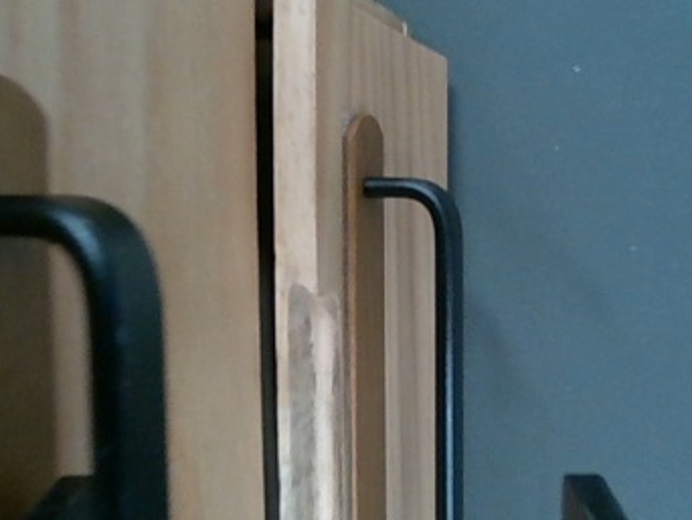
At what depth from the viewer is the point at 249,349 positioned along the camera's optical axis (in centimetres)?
23.2

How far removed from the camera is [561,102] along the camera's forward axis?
0.359 metres

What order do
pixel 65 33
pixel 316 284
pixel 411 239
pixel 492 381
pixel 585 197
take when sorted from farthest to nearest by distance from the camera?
pixel 492 381
pixel 585 197
pixel 411 239
pixel 316 284
pixel 65 33

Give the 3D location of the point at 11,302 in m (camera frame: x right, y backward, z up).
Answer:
(-0.060, -0.142, -0.007)

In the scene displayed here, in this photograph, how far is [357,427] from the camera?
263 millimetres

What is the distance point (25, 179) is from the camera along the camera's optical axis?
5.66 inches

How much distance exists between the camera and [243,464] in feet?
0.758

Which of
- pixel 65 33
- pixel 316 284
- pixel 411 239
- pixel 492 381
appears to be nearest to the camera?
pixel 65 33

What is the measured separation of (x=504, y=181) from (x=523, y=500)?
15.9cm

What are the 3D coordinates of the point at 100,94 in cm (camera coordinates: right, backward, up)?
(-5.2, -16.5, 3.5)

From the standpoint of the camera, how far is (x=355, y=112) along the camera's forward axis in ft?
0.850

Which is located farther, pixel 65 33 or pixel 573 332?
pixel 573 332

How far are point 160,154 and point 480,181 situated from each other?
22.1 centimetres

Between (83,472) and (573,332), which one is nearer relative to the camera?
(83,472)

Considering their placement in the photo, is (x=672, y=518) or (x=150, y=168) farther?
(x=672, y=518)

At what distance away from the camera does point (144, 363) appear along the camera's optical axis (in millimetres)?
125

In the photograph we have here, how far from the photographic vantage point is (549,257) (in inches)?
14.56

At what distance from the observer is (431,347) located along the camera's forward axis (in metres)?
0.329

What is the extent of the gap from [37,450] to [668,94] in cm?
30.0

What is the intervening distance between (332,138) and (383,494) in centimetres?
13.2

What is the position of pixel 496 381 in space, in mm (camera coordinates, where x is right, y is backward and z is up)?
(75, -387, -60)

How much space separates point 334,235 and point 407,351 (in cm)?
7.8

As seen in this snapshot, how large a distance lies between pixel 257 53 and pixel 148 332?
0.133 meters
